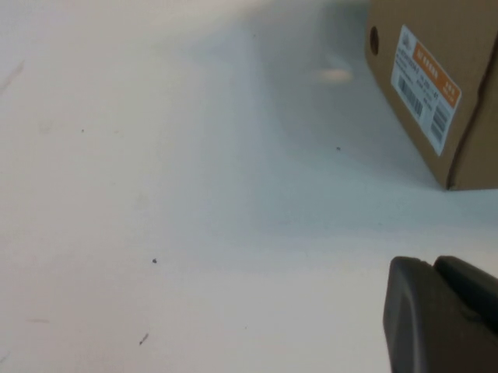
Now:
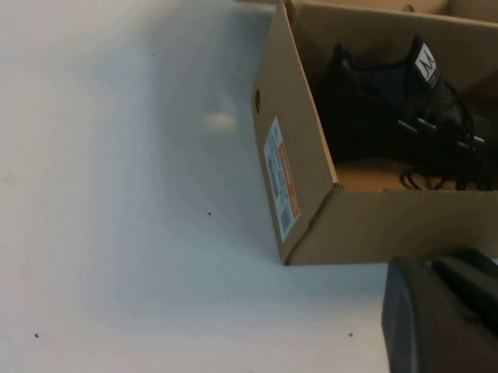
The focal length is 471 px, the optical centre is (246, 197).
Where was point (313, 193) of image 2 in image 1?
[479, 48]
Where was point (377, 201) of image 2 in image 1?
out of view
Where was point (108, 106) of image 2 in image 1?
[214, 74]
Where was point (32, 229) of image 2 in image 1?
[143, 169]
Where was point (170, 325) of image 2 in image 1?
[311, 248]
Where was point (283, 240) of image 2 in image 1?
[440, 152]
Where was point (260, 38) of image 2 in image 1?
[361, 15]
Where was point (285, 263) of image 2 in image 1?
[447, 184]
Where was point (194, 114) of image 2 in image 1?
[304, 73]
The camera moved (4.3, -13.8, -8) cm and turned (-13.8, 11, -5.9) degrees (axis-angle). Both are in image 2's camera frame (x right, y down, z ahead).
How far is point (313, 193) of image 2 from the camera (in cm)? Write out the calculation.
Match in image 1: (479, 48)
Lens distortion: small
Without the rotation = (479, 48) rotated by (13.8, -11, 5.9) degrees = (412, -50)
Shift in y = -50 - 193 = -243 px
Pixels from centre = -50 - 197 = -247 px
Depth = (focal length * move down - pixels from centre * move ahead) / shift = (471 * (-13.8) - (-247) * (-8)) / (-243) = (-6499.8 - 1976) / (-243) = -8475.8 / (-243) = 34.9 cm
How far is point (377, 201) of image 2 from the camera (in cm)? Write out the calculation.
Match in image 1: out of view, so can't triangulate
Estimated depth ≈ 33.5 cm
